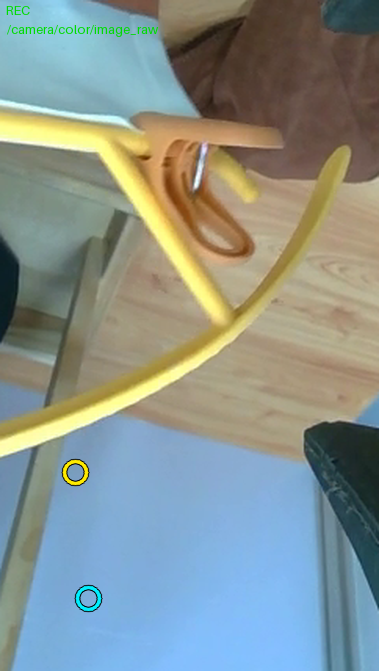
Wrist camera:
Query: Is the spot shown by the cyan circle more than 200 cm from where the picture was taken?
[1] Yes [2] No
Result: [2]
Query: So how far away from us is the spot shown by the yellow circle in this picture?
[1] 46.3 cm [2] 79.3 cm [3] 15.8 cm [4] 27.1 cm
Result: [2]
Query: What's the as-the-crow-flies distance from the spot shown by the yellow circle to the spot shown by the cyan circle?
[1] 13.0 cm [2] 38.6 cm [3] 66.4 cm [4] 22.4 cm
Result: [1]
